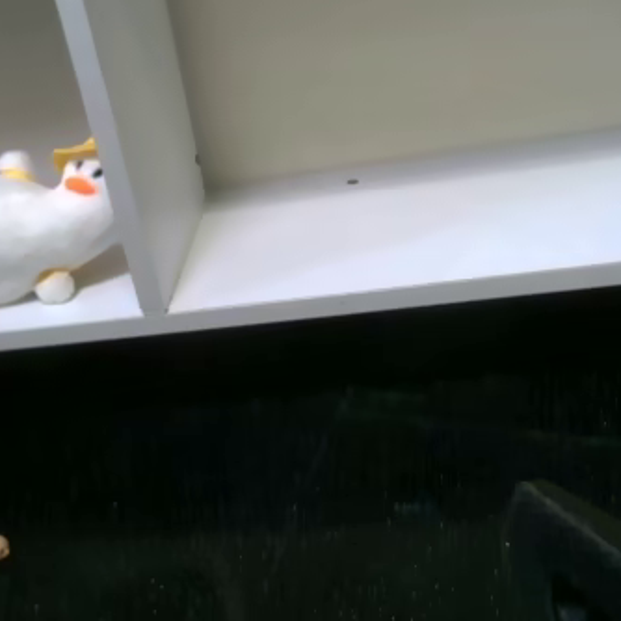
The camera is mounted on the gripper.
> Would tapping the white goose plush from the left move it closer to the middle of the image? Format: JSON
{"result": "yes"}
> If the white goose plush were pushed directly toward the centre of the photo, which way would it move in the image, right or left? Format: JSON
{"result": "right"}
